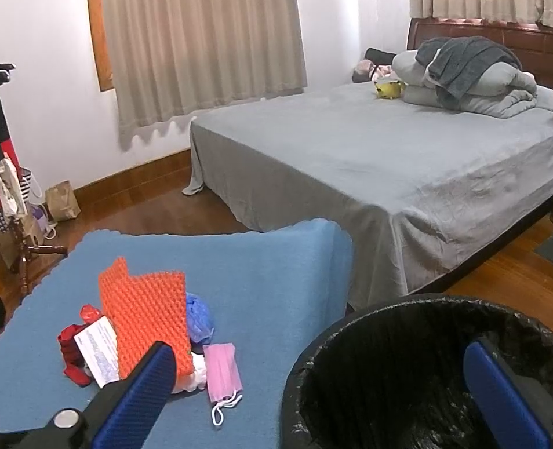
Pixel [42, 115] has a depth from the camera of 208 centimeters.
Between pixel [522, 170] and pixel [115, 208], the greater distance from the camera belongs to pixel [115, 208].
From the lens, pixel [195, 18] is about 230 centimeters away.
Pixel [516, 305] and pixel [87, 161] differ in depth, and the closer of them is pixel [516, 305].
In camera coordinates, pixel [185, 112] has a depth of 256 centimeters.
Between pixel [185, 112] and pixel [115, 208], the distance is 87 centimeters.
